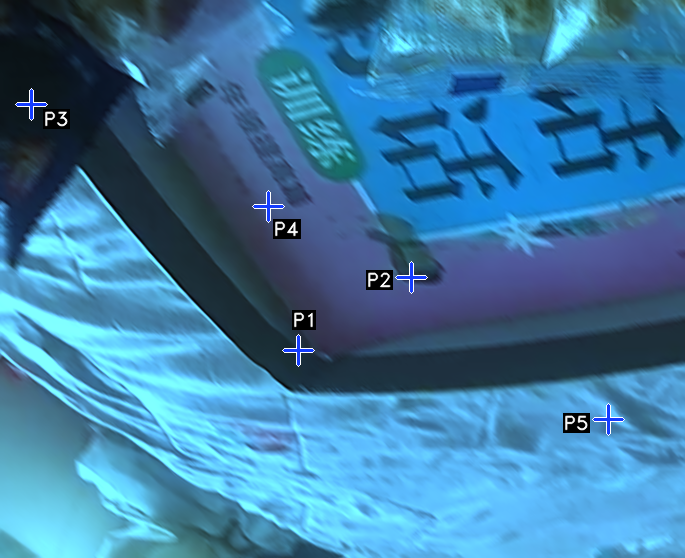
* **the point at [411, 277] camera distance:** 243 mm
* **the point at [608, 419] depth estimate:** 332 mm
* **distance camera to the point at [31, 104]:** 151 mm
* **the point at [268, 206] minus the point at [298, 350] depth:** -47 mm
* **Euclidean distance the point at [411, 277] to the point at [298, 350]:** 66 mm
